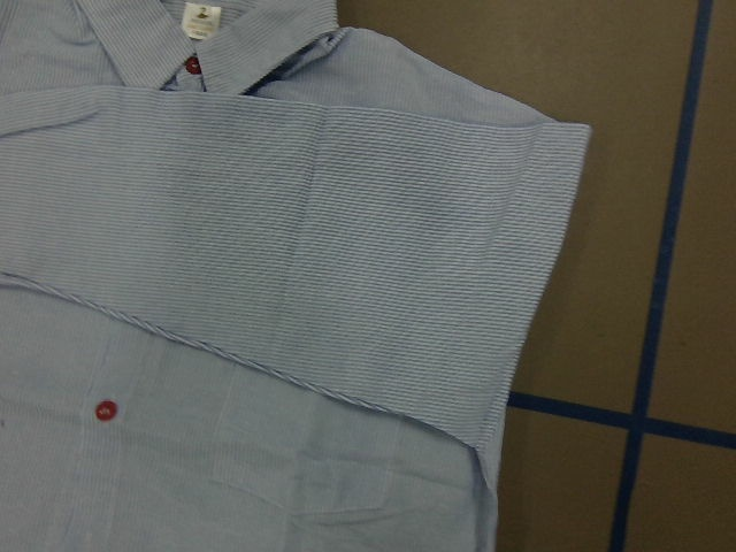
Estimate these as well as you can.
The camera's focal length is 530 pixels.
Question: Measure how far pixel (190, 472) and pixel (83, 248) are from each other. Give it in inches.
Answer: approximately 6.4 inches

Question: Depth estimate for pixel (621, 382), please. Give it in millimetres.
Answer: approximately 348 millimetres

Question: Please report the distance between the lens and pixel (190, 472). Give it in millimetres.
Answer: approximately 338 millimetres

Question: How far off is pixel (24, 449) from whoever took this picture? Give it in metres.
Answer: approximately 0.341 metres

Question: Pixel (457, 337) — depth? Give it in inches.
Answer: approximately 13.4 inches

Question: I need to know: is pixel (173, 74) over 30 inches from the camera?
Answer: no

